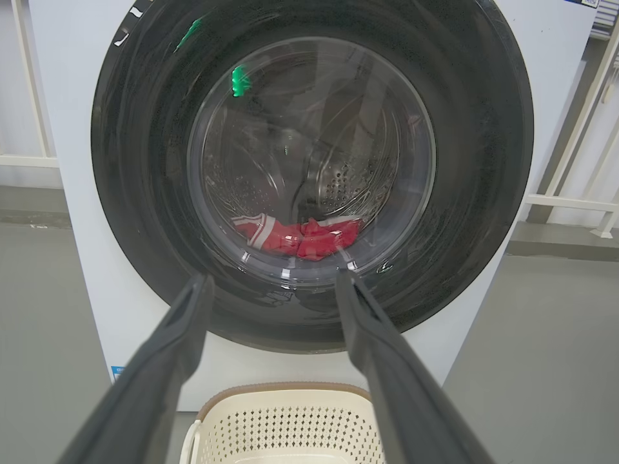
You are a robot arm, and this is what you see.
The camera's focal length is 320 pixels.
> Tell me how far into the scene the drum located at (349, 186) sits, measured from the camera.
The drum located at (349, 186) sits about 450 millimetres away.
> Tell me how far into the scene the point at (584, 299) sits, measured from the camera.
The point at (584, 299) sits about 1103 millimetres away.
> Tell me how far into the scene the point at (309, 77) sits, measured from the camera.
The point at (309, 77) sits about 346 millimetres away.
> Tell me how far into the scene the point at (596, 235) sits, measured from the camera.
The point at (596, 235) sits about 1388 millimetres away.
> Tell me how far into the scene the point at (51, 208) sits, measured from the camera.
The point at (51, 208) sits about 959 millimetres away.
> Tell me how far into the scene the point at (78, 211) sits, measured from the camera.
The point at (78, 211) sits about 353 millimetres away.
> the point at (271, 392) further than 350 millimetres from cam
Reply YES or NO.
YES
